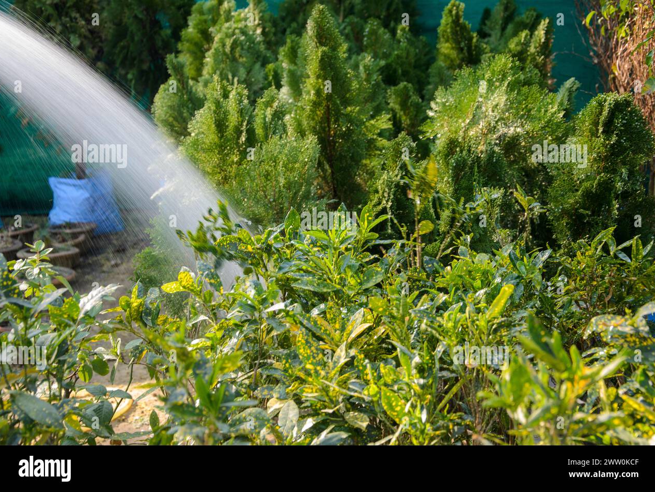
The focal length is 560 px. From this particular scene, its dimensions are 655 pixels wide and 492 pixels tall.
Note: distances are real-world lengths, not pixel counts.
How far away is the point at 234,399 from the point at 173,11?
701 cm

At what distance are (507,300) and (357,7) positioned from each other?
18.4 feet

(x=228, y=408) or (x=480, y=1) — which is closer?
(x=228, y=408)

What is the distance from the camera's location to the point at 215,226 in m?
1.66

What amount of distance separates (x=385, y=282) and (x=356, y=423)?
51 centimetres

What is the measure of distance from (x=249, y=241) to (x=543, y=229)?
1.40 metres

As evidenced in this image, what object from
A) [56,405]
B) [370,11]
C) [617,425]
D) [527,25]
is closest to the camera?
[617,425]

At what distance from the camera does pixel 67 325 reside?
1229mm

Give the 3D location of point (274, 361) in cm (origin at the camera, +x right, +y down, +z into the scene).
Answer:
(-13, 29, 141)

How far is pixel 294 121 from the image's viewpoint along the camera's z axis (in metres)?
2.89

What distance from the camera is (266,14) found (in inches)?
221

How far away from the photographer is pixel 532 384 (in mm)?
826

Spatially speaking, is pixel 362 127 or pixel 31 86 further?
pixel 31 86

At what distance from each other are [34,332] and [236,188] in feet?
4.50

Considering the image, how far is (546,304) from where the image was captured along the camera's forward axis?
4.62ft

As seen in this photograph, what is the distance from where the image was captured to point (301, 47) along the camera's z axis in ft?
11.5

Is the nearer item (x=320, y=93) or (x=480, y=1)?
(x=320, y=93)

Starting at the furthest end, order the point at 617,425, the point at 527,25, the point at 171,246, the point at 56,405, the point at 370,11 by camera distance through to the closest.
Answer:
the point at 370,11, the point at 527,25, the point at 171,246, the point at 56,405, the point at 617,425

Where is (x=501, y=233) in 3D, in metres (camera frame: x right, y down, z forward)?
(0.57, -0.04, 1.83)

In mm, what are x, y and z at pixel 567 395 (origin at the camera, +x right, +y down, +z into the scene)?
(342, 213, 804)

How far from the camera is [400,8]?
625cm

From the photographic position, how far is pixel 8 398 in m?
1.15

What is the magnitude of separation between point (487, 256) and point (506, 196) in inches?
39.6
